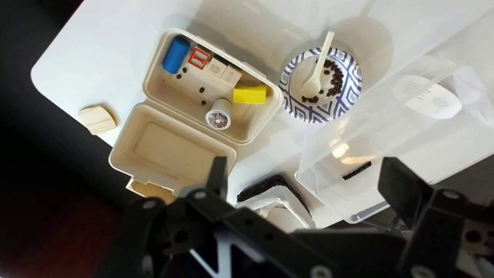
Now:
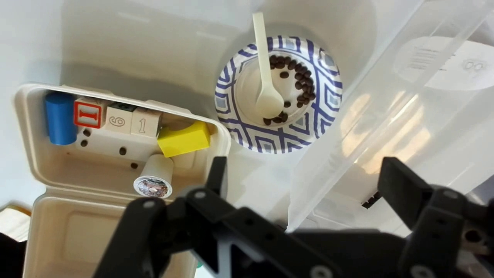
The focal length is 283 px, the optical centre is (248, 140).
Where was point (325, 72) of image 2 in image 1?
[354, 78]
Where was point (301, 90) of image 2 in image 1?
[333, 85]
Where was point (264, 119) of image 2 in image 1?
[302, 97]
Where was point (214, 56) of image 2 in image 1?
[289, 47]
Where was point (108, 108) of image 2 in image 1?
[212, 58]
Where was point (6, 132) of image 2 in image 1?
[128, 52]
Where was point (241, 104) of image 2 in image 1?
[292, 82]
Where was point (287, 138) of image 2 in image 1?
[314, 113]
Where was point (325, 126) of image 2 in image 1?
[341, 112]
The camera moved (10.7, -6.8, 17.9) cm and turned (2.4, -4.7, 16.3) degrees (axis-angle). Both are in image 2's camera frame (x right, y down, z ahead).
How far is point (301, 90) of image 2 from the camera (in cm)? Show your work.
Same point in image 1: (333, 85)
Lens distortion: small
Without the rotation = (333, 85) rotated by (-2.4, 4.7, -16.3) degrees = (340, 71)
Disparity in x = 340 - 301 = 39 px
Pixels from centre = 340 - 248 = 92 px
Depth = (focal length × move right - pixels from centre × move ahead) / disparity = (283 × 10.7 - 92 × 17.9) / 39 = (3028.1 - 1646.8) / 39 = 1381.3 / 39 = 35.4 cm
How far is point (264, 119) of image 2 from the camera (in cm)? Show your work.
Same point in image 1: (302, 97)
Lens distortion: small
Without the rotation = (302, 97) rotated by (-2.4, 4.7, -16.3) degrees = (313, 91)
Disparity in x = 313 - 264 = 49 px
Pixels from centre = 313 - 248 = 65 px
Depth = (focal length × move right - pixels from centre × move ahead) / disparity = (283 × 10.7 - 65 × 17.9) / 49 = (3028.1 - 1163.5) / 49 = 1864.6 / 49 = 38.1 cm
